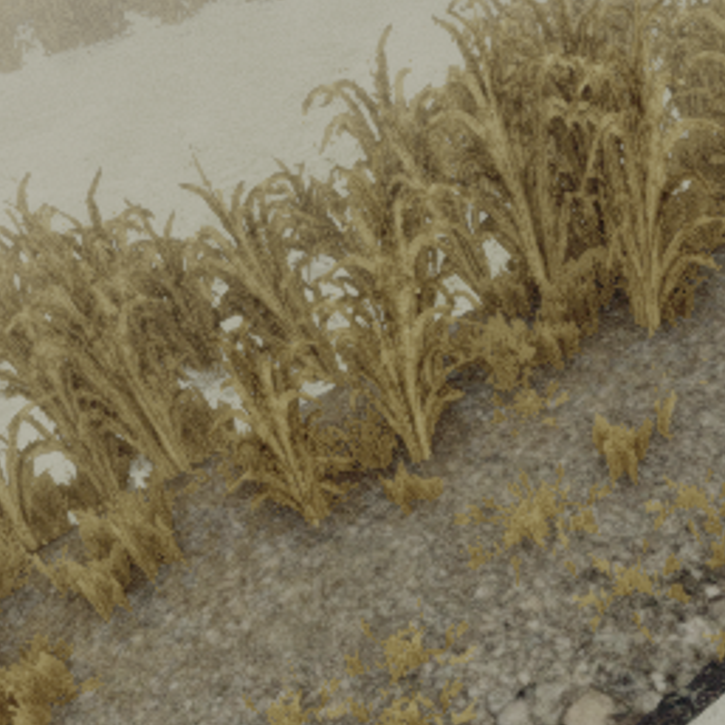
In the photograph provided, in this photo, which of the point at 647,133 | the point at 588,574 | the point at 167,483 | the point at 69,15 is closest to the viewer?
the point at 588,574

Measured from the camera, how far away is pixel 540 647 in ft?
12.8

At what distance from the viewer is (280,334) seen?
6.89m

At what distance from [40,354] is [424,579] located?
300 centimetres

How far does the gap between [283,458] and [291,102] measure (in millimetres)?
9637

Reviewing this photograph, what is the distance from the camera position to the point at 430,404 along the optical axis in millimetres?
4883

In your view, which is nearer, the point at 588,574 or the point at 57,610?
the point at 588,574

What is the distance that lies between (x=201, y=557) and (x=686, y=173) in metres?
3.33

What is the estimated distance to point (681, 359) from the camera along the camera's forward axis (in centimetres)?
520

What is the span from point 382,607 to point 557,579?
845 mm

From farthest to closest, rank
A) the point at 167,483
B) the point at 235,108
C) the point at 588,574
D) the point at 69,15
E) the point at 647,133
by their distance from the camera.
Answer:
the point at 69,15 > the point at 235,108 > the point at 167,483 > the point at 647,133 > the point at 588,574

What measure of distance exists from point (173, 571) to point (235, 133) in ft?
29.4

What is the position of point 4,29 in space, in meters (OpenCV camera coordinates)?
(-5.94, -5.62, 16.19)

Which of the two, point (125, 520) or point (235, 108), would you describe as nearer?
point (125, 520)

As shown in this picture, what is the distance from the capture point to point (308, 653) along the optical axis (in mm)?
4218

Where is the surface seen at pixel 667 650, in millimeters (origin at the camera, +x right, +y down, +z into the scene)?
(1296, 1216, 3663)

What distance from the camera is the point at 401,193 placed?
22.0 feet

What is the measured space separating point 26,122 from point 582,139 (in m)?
12.0

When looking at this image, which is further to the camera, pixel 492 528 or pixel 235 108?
pixel 235 108

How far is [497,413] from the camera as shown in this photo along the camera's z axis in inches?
202

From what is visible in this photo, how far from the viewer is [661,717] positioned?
3384 millimetres

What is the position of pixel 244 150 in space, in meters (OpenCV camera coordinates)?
(-1.48, -2.76, 12.14)

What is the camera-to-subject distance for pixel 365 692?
3.96 meters
